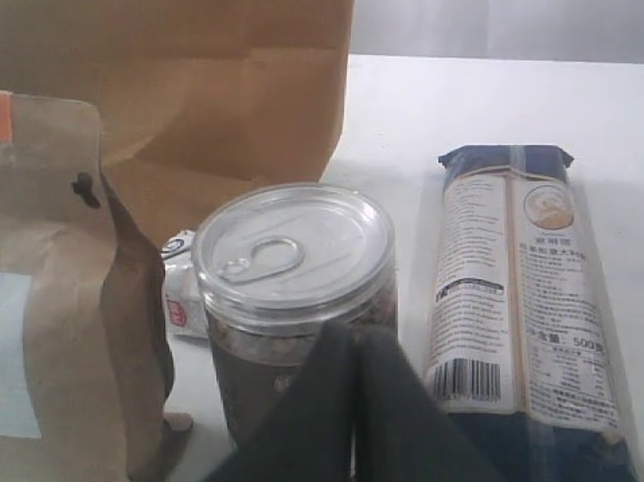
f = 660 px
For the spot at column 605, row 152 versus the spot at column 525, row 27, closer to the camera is the spot at column 605, row 152.
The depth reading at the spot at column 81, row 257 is 0.245 m.
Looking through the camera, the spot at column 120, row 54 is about 0.386 m away.
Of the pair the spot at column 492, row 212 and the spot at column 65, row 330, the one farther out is the spot at column 492, row 212.
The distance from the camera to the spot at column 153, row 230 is 0.437 m.
